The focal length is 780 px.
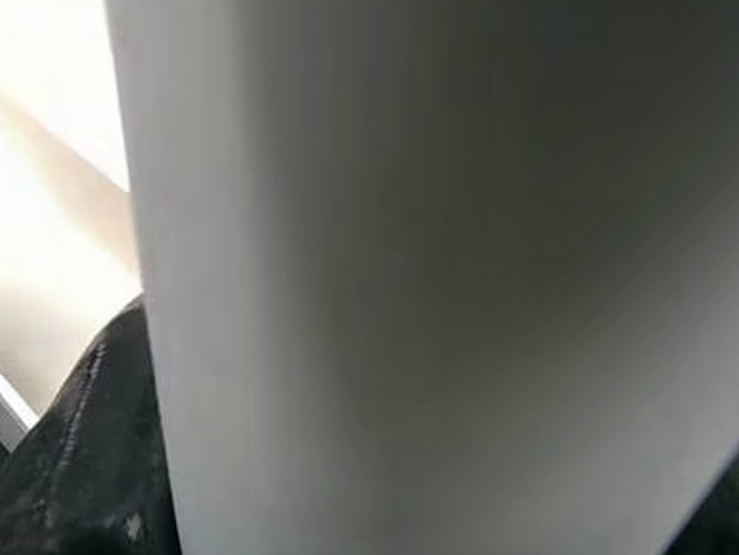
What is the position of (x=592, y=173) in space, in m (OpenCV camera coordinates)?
(0.014, -0.007, 0.049)

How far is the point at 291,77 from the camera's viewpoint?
0.151ft

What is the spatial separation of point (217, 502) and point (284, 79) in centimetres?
3.2

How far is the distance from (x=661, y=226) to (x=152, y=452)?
4.0cm

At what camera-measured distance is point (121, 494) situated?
58 millimetres

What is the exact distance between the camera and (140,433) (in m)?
0.06

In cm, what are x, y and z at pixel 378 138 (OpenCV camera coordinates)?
(0.0, -0.9, 4.8)

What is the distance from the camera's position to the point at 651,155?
0.161 feet

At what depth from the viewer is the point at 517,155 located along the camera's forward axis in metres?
0.05

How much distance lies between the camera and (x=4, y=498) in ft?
0.19

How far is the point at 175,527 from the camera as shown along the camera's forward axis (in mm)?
63

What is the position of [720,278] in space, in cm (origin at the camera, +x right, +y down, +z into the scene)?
(2.4, 0.0, 5.6)

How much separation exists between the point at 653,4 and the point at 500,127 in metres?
0.01

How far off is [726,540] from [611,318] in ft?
0.07

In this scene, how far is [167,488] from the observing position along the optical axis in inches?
2.38

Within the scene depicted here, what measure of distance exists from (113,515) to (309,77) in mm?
35

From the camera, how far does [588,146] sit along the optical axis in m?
0.05
